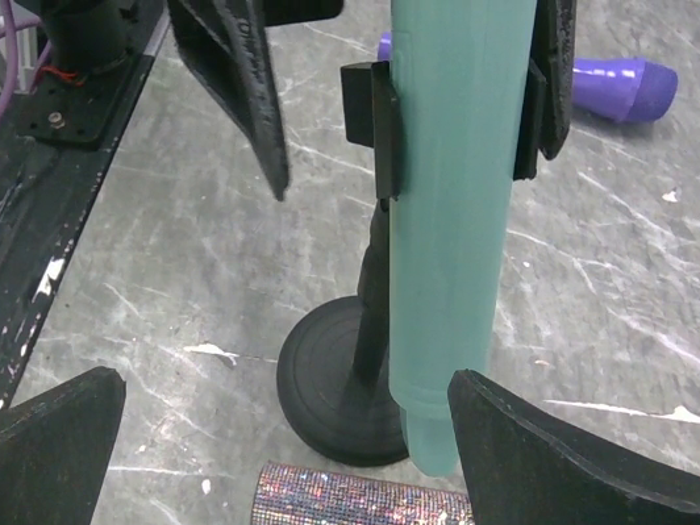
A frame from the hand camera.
tool tip to the glittery microphone near <367, 520> along axis: 0.025m.
fingertip plane to the green handle near <453, 224>: 0.035m.
the green handle near <453, 224> lateral side: Right.
sideways offset of the glittery microphone near <367, 520> from fingertips: Right: 0.038m.
